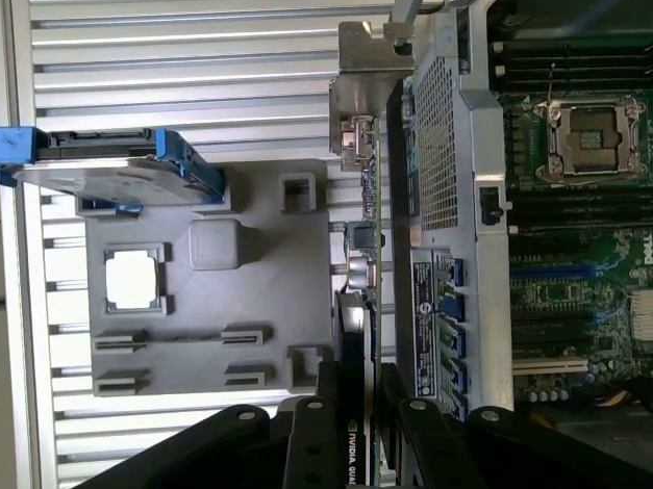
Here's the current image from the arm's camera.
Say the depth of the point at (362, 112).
164 mm
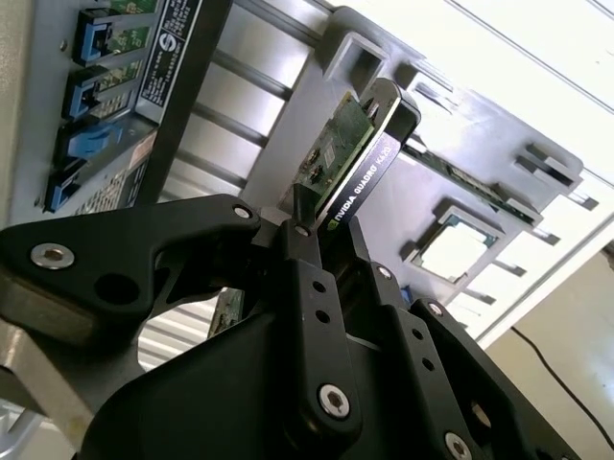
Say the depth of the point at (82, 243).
71 mm
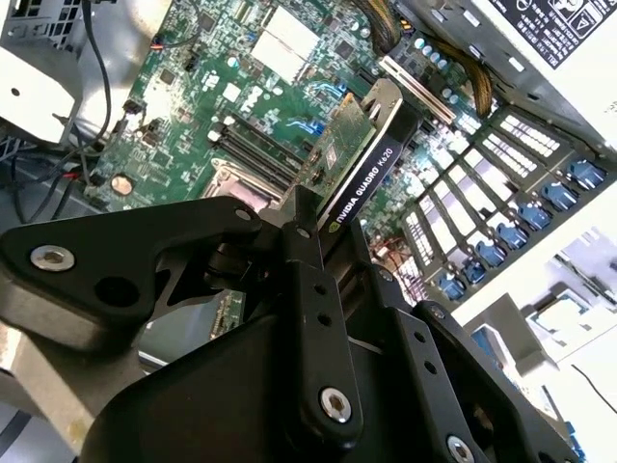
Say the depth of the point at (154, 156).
375 mm
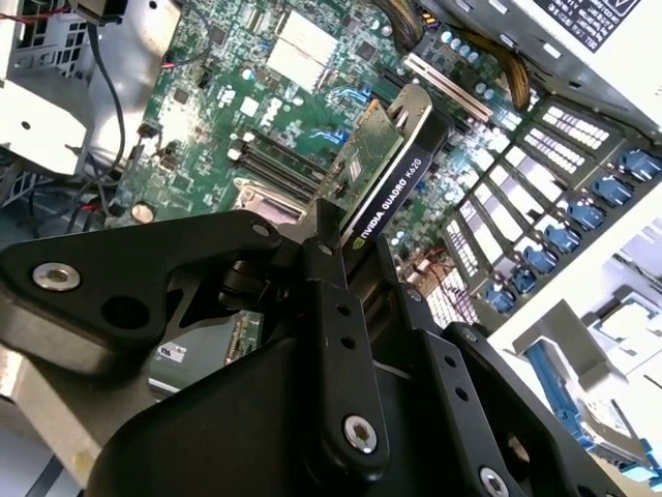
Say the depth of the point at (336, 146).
362 mm
